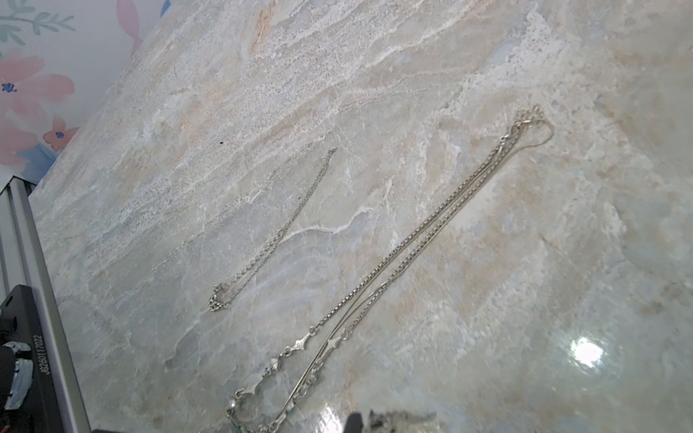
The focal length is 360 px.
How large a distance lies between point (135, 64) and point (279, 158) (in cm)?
31.0

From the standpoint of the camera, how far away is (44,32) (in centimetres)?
47.1

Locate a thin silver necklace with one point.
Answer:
[394, 420]

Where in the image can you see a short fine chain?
[281,236]

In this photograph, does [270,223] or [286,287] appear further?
[270,223]

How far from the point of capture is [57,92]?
506 mm

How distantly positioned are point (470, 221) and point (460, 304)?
0.040 meters

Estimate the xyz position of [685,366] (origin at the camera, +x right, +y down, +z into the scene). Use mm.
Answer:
(123, 51, 120)

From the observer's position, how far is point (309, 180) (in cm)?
24.7

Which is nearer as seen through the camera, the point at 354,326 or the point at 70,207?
the point at 354,326

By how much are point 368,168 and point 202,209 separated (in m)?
0.145

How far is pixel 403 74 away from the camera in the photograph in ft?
0.785

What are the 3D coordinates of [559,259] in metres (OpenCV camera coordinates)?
(0.095, 0.018, 0.153)

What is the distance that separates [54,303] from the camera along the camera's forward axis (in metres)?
0.360

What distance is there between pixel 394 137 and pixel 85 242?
32.0 centimetres

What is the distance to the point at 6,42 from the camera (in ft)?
1.490

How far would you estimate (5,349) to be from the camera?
0.311 metres

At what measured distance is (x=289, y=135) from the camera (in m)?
0.273

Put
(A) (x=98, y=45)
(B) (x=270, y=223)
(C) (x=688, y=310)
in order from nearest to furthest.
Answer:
(C) (x=688, y=310) < (B) (x=270, y=223) < (A) (x=98, y=45)
